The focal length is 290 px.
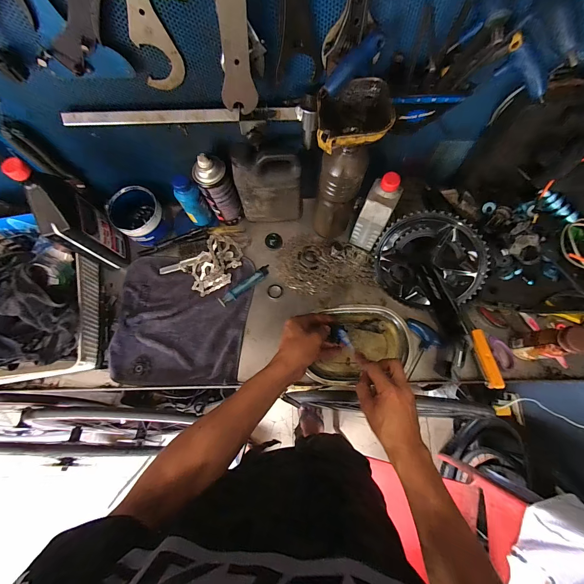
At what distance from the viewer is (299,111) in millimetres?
458

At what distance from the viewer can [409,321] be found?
58.3 centimetres

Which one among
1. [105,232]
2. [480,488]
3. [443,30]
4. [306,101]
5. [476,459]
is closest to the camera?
[443,30]

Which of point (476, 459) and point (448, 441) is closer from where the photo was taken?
point (476, 459)

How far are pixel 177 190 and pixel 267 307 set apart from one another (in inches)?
11.23

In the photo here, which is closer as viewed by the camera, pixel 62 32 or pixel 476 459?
pixel 62 32

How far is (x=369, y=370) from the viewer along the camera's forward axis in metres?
0.465

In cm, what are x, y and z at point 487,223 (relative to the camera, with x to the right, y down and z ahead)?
(39.8, -13.9, 59.9)

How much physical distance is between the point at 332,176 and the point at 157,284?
17.51 inches

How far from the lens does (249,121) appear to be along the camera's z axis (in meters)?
0.454

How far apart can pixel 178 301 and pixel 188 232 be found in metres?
0.159

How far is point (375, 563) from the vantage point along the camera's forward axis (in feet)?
0.870

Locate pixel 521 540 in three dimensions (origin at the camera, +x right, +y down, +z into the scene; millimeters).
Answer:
(534, 580, 686)

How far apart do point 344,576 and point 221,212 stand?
0.588m

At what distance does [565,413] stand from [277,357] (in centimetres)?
88.4

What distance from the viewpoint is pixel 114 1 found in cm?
33.5

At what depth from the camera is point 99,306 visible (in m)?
0.630

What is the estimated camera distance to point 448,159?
0.596 meters

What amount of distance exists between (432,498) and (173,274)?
0.614 m

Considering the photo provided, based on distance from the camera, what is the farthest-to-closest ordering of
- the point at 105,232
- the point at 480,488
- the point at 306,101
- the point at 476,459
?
the point at 476,459 > the point at 480,488 > the point at 105,232 > the point at 306,101

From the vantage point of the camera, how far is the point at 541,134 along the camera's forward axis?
47.7 centimetres

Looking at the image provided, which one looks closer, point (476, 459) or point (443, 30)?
point (443, 30)

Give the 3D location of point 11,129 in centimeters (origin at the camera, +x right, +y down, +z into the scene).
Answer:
(-46.6, -27.0, 48.9)
